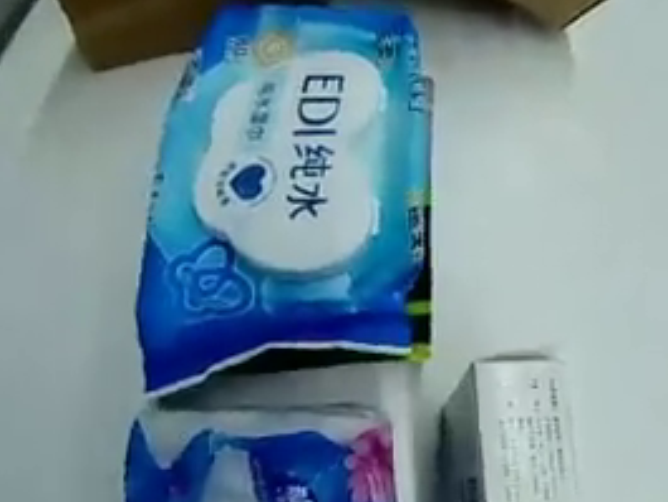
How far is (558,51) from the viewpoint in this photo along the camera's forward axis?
0.289m

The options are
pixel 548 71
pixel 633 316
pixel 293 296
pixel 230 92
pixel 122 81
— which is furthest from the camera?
pixel 122 81

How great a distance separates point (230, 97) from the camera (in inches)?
9.18

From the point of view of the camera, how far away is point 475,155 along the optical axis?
0.253 metres

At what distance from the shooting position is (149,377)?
181 mm

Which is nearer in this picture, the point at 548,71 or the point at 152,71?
the point at 548,71

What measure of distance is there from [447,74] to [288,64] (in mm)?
93

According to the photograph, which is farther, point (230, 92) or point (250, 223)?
point (230, 92)

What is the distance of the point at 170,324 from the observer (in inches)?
7.35

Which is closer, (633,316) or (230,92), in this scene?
(633,316)

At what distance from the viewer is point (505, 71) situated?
28.1 centimetres

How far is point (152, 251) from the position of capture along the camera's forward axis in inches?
7.92

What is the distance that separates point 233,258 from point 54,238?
131mm

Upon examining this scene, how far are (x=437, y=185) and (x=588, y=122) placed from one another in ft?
0.316

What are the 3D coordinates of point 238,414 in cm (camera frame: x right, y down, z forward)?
(-3.2, 4.9, 16.2)

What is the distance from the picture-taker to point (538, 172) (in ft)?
0.809

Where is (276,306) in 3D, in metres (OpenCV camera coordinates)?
(-0.020, 0.018, 0.184)

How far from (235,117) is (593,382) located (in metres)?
0.191

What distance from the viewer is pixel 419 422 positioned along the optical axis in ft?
0.644

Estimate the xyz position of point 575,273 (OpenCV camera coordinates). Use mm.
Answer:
(107, 8, 220)

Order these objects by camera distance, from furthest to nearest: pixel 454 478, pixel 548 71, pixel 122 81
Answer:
pixel 122 81 → pixel 548 71 → pixel 454 478

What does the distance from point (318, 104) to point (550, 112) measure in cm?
12.7

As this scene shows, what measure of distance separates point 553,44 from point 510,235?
0.147 meters
